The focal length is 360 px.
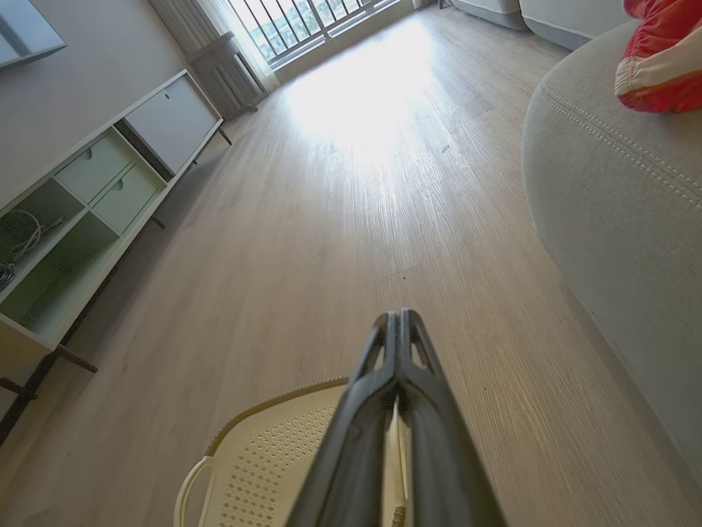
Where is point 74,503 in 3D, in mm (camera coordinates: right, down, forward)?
(-620, 541, 861)

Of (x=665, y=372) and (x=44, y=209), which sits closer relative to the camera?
(x=665, y=372)

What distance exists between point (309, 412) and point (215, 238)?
118.4cm

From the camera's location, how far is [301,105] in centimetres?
250.0

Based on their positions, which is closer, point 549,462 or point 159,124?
point 549,462

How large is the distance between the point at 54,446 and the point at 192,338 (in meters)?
0.483

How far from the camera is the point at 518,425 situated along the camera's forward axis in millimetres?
470

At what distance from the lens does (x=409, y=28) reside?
265.6 cm

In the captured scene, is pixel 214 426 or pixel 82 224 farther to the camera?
pixel 82 224

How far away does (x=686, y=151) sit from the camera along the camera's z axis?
21.3 centimetres

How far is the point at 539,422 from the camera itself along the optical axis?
45.8 cm

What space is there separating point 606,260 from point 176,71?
3531 mm

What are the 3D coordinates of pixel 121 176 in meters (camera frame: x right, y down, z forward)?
(-0.954, -0.365, 1.617)

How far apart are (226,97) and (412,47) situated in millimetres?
1853

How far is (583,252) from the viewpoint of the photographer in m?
0.357

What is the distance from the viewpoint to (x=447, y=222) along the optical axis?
851mm

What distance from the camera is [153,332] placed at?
1.233 m

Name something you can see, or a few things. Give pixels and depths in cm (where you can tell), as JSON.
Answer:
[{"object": "barred window", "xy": [292, 21]}, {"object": "wood-plank floor", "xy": [278, 264], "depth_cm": 112.5}]
